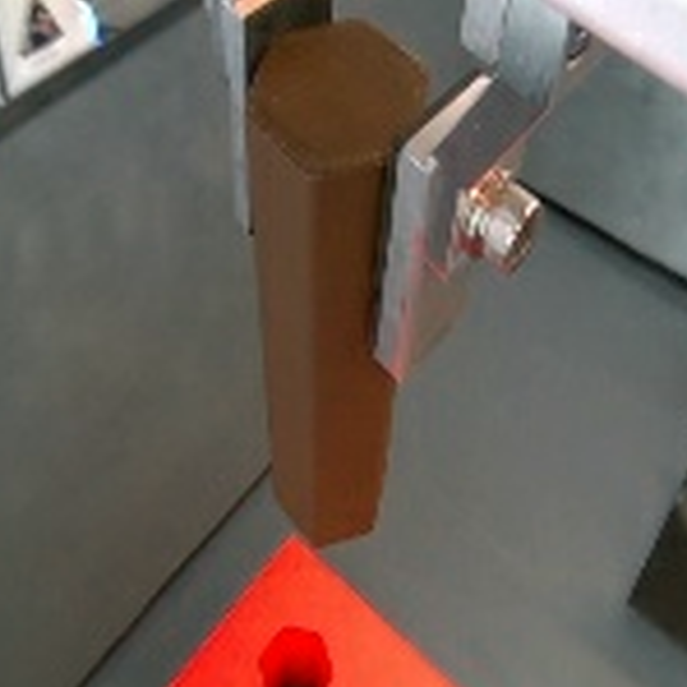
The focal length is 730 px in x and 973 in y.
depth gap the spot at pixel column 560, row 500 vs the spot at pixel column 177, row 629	0.063m
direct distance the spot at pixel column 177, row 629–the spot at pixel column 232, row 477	0.079m
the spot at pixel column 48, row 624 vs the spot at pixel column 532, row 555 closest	The spot at pixel column 48, row 624
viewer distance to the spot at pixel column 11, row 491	0.368m
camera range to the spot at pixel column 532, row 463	0.486m
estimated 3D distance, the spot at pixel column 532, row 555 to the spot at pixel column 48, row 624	0.285m
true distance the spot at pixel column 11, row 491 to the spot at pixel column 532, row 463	0.323m
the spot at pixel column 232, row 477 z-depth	0.449m
